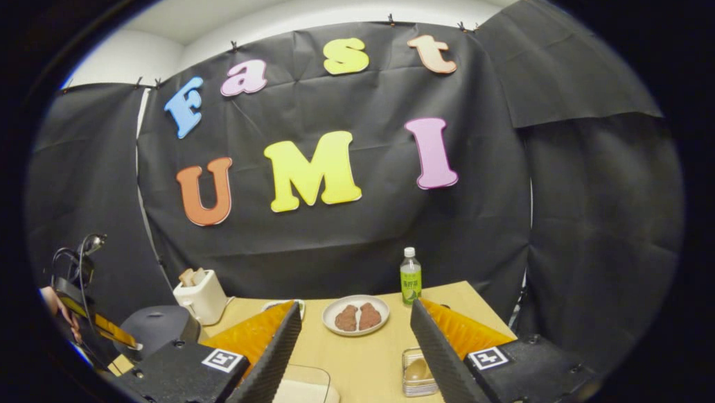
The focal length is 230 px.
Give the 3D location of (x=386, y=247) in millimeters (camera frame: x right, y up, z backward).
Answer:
(114, -198, -831)

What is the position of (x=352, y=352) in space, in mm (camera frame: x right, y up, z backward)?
(-9, -419, -430)

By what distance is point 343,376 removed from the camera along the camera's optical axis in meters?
0.339

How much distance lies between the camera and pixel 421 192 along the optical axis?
0.817m

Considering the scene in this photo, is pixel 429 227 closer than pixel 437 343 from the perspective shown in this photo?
No

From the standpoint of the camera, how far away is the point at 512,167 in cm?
78.7

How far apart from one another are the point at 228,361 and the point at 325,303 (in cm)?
73.0

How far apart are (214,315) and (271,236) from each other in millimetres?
424

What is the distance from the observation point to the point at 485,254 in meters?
0.818

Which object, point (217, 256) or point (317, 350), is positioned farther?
point (217, 256)

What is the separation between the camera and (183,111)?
2.473 ft

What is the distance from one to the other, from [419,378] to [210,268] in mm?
964

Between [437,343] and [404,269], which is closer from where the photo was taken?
[437,343]

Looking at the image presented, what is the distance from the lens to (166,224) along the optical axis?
764mm

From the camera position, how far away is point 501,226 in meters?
0.803

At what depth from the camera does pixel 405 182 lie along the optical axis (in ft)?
2.680

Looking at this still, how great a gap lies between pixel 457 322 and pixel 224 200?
0.952 metres

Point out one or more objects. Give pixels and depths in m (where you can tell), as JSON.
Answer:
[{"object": "holder", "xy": [416, 372], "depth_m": 0.268}, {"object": "rice box", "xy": [303, 400]}, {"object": "cooker", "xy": [157, 324]}]
